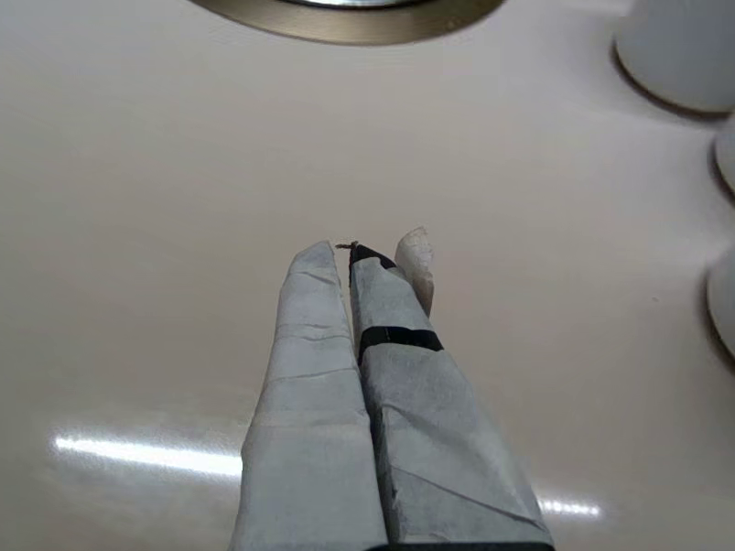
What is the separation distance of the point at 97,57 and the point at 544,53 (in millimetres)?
282

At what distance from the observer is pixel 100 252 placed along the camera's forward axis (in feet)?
0.842

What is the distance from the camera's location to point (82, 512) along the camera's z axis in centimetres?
19.8

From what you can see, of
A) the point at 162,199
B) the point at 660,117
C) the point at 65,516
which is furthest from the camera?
the point at 660,117

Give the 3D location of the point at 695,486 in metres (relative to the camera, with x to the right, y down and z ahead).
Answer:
(0.132, 0.086, 0.253)

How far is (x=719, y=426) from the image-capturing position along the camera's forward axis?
27.1 centimetres

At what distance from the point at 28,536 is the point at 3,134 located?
0.198 meters

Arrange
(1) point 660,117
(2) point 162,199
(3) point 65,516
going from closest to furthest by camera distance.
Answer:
(3) point 65,516
(2) point 162,199
(1) point 660,117

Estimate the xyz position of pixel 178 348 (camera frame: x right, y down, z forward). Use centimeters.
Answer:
(-7.9, 3.0, 23.9)

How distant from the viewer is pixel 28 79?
30.4cm

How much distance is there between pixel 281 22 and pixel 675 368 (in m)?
0.293

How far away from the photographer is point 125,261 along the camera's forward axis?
10.12 inches

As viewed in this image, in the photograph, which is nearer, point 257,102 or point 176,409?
point 176,409

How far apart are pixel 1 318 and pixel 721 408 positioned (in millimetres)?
312

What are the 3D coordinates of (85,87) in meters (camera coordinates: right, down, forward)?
(-0.154, -0.103, 0.310)

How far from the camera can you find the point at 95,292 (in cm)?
24.5

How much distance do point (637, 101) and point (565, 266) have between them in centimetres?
15.5

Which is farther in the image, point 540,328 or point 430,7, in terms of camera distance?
point 430,7

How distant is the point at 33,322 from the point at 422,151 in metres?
0.217

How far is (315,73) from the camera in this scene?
353mm

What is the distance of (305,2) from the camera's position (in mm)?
386

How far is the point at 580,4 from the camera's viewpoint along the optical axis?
44.8 centimetres
